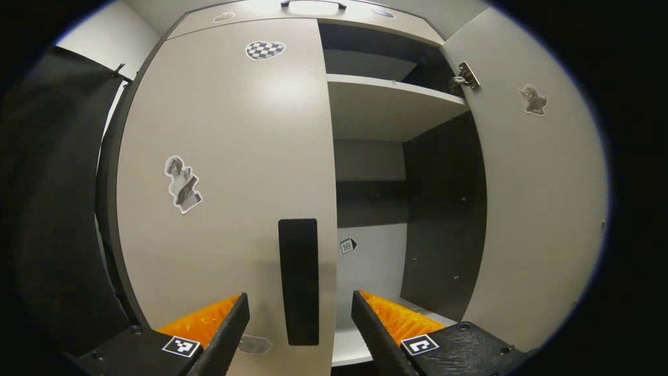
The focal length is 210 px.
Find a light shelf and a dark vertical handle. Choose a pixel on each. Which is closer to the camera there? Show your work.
Light shelf: pixel (392, 104), depth ≈ 25.8 cm
Dark vertical handle: pixel (299, 281), depth ≈ 17.4 cm
Depths: 17.4 < 25.8
Closer to the camera: dark vertical handle
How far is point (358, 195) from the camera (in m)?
0.48
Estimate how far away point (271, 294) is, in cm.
19.4
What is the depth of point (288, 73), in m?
0.19
